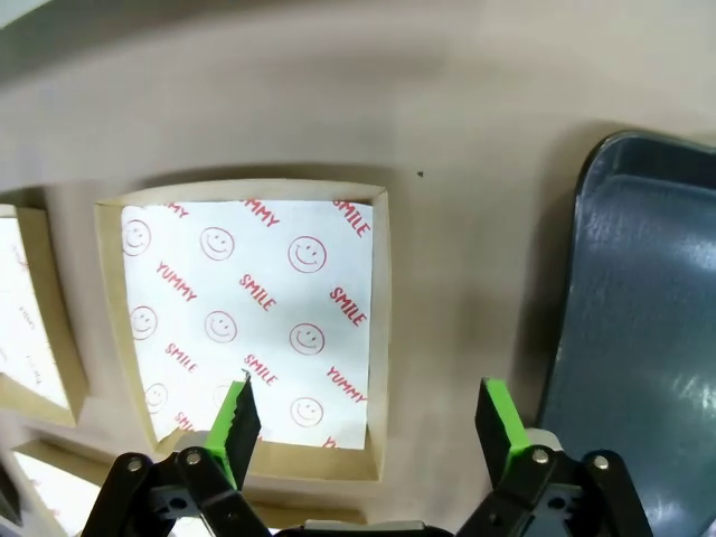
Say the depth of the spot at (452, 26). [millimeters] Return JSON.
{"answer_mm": 150}
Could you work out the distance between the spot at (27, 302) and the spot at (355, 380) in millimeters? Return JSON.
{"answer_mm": 226}
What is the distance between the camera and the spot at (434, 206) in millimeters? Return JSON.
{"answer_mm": 175}
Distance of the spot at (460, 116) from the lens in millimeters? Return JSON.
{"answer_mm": 162}
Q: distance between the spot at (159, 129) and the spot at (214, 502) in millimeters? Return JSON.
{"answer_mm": 168}
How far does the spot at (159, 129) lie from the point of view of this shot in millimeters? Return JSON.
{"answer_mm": 172}
